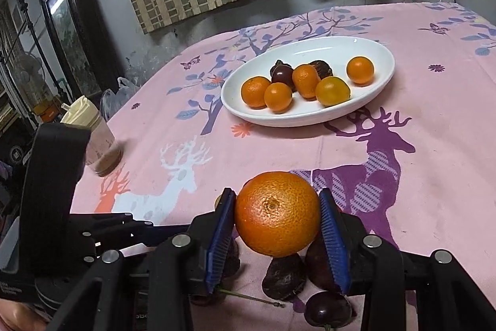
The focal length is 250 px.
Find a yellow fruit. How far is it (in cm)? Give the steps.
Position in the image: (332, 90)
Edges: (316, 95), (348, 85)
Size in pixels = sqrt((348 - 316)^2 + (95 - 85)^2) = 34 px
True size: about 4.0 cm
Depth = focal length * true size / size in pixels = 250 * 4.0 / 34 = 29.4 cm
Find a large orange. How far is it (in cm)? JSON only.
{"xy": [277, 210], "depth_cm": 10.5}
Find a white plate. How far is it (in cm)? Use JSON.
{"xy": [336, 51], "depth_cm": 40.6}
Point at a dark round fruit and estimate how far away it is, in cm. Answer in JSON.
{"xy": [328, 308], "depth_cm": 11.2}
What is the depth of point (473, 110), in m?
0.216
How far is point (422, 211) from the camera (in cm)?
16.2
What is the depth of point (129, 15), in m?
1.212
